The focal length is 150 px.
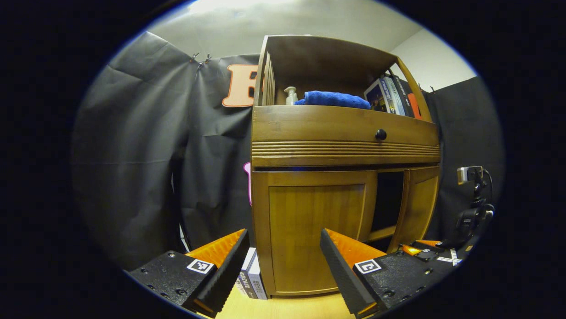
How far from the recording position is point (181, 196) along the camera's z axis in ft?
1.60

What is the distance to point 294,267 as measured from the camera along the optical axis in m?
0.29

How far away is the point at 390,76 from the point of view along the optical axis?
39.7cm

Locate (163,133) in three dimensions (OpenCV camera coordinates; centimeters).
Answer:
(-45.6, -11.5, 41.7)

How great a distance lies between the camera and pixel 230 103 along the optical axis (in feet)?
2.11

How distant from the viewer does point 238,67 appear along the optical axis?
659 millimetres

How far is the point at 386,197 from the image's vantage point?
276 millimetres

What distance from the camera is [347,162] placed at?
27.2 centimetres

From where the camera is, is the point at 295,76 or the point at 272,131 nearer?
the point at 272,131

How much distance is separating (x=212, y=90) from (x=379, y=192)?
86.0cm

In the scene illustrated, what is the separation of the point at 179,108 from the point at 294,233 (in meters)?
0.69

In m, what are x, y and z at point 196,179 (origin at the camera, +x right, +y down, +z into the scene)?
(-0.365, 0.094, 0.540)

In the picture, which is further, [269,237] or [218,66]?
[218,66]

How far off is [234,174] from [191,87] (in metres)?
0.58

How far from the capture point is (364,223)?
27.7 centimetres

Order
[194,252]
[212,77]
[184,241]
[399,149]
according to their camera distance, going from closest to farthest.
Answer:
[194,252] < [399,149] < [184,241] < [212,77]

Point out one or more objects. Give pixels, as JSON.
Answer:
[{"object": "ceiling", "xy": [235, 5]}]

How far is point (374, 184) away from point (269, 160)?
9.20 inches
